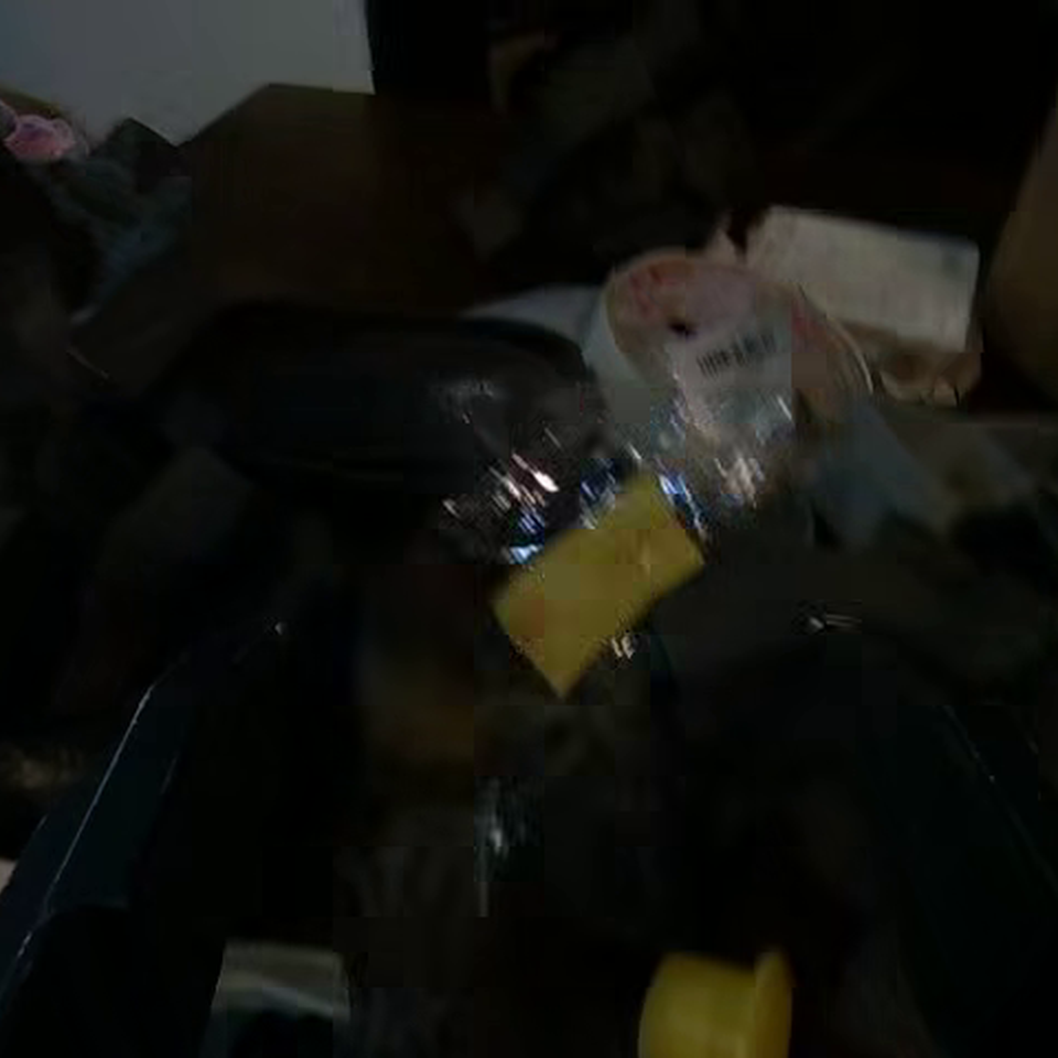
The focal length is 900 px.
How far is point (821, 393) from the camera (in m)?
0.258
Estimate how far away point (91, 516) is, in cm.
16.0
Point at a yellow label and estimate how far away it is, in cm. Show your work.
Location: (609, 571)
Endpoints: (521, 651), (675, 513)
Size in pixels = √((675 - 521)² + (651 - 513)²) = 207 px
Actual size ≈ 2.9 cm
Depth = focal length · actual size / size in pixels = 900 · 2.9 / 207 = 12.6 cm
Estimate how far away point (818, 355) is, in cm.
27.2
